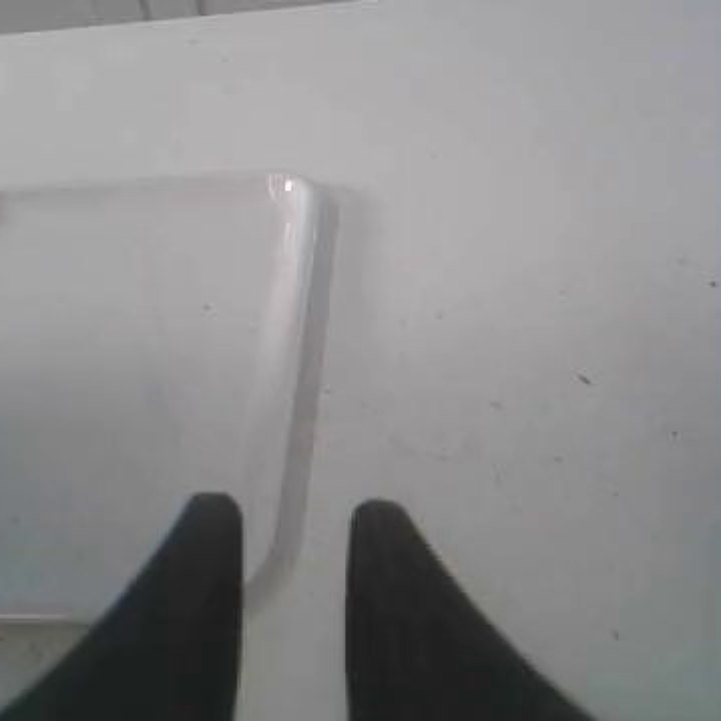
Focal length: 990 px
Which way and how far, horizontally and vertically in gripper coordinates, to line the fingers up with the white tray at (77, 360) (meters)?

Left 0.086 m / down 0.090 m.

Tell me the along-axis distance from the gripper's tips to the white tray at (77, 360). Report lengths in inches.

10.8 in.

